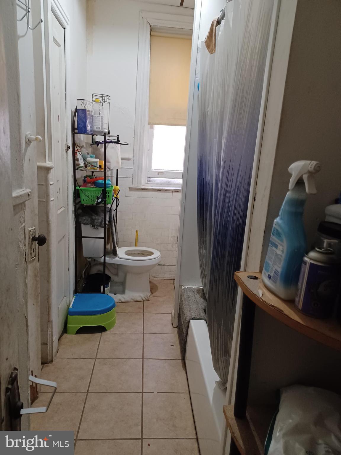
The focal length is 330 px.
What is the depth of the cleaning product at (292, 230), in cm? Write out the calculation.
Edge pixels: (308, 160), (277, 296)
Actual size ≈ 28.5 cm
Apparent size = √((308 − 277)² + (296 − 160)²) = 139 px
Distance from the camera = focal length × actual size ÷ apparent size = 330 × 28.5 ÷ 139 = 67.7 cm
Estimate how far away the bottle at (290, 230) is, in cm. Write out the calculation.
Edge pixels: (307, 160), (276, 296)
Actual size ≈ 28.5 cm
Apparent size = √((307 − 276)² + (296 − 160)²) = 139 px
Distance from the camera = focal length × actual size ÷ apparent size = 330 × 28.5 ÷ 139 = 67.7 cm
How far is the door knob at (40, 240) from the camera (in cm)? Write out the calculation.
Edge pixels: (31, 239), (46, 239)
Actual size ≈ 7.3 cm
Apparent size = 46 − 31 = 15 px
Distance from the camera = focal length × actual size ÷ apparent size = 330 × 7.3 ÷ 15 = 160.6 cm
